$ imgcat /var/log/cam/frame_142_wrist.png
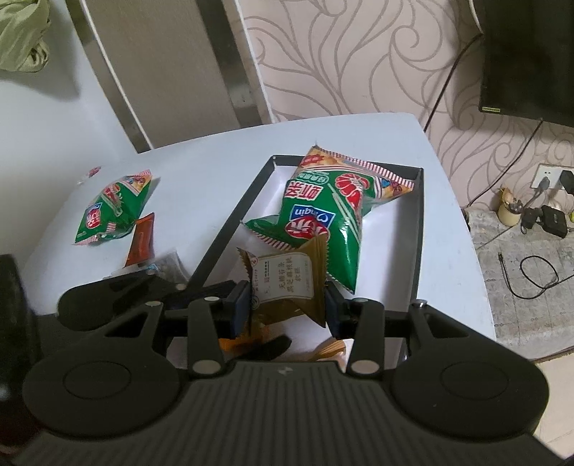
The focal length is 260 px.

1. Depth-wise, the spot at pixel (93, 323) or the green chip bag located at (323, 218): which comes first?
the spot at pixel (93, 323)
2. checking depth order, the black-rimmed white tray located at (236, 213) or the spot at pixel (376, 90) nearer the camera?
the black-rimmed white tray located at (236, 213)
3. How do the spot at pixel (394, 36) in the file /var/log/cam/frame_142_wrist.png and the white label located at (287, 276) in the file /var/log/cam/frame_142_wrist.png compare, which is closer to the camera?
the white label located at (287, 276) in the file /var/log/cam/frame_142_wrist.png
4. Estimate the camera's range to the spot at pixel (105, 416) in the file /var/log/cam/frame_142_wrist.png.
0.034m
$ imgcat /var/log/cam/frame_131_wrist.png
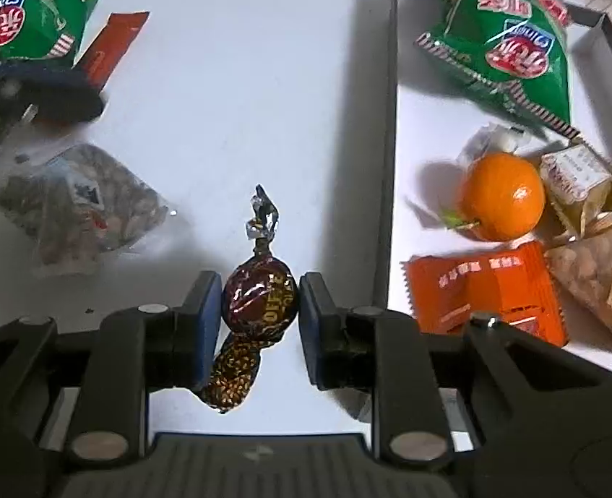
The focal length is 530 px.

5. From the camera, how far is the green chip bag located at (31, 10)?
0.267m
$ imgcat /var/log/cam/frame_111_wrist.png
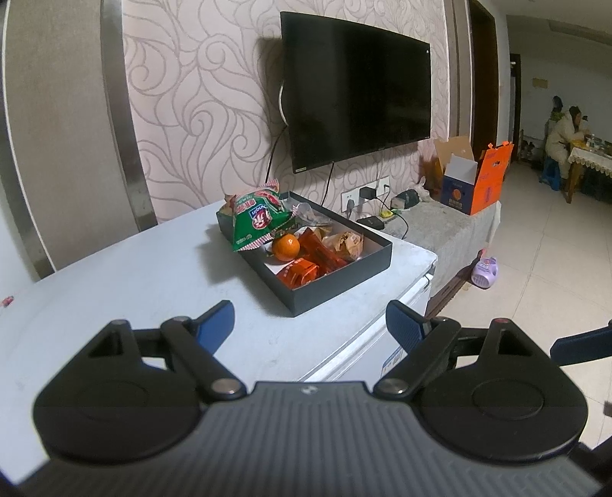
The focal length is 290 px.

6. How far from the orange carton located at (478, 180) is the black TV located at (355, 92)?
0.760m
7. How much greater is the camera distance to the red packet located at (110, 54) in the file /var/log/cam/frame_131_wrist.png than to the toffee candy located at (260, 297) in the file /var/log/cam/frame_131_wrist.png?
0.169m
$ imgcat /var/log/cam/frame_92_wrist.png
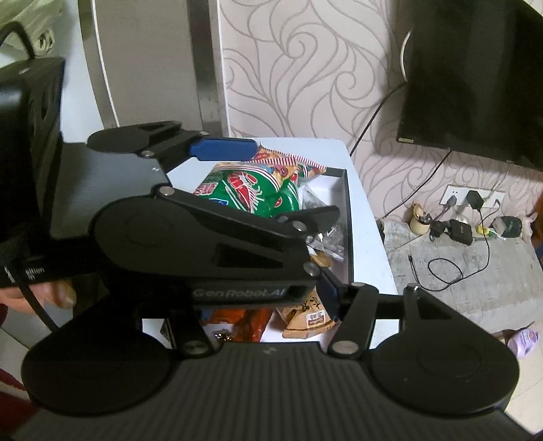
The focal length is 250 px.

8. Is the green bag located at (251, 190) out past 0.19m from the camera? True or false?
true
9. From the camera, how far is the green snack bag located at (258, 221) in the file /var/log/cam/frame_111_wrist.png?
0.366m
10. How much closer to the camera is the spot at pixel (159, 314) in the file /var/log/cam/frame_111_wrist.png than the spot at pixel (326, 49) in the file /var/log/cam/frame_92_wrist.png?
0.165m
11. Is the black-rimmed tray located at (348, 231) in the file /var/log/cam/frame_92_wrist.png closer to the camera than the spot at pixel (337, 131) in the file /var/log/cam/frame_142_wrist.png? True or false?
true
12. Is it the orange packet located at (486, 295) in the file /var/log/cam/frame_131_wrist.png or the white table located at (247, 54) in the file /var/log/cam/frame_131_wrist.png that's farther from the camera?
the white table
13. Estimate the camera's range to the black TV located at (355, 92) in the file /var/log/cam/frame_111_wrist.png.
0.910m
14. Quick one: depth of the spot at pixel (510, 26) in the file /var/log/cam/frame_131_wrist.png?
0.271m
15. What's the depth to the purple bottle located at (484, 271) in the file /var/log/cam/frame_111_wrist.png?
1.455m
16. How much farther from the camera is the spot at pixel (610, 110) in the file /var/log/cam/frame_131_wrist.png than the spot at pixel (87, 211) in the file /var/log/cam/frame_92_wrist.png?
0.243m
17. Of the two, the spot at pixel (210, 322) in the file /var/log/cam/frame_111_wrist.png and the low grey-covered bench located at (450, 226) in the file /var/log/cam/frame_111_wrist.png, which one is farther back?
the low grey-covered bench located at (450, 226) in the file /var/log/cam/frame_111_wrist.png
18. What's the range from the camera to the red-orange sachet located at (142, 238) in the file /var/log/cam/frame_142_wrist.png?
0.323m
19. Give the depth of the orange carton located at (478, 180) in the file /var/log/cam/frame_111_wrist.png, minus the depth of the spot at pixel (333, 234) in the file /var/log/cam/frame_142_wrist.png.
1.001m
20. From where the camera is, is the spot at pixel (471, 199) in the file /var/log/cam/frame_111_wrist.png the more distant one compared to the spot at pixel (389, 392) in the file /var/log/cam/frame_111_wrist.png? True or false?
true
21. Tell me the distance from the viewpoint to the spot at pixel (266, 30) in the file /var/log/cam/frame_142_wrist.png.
0.421m
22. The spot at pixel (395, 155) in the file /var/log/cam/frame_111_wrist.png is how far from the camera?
1.309m
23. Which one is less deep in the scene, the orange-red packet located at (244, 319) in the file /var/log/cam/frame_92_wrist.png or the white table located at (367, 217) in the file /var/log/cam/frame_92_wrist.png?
the orange-red packet
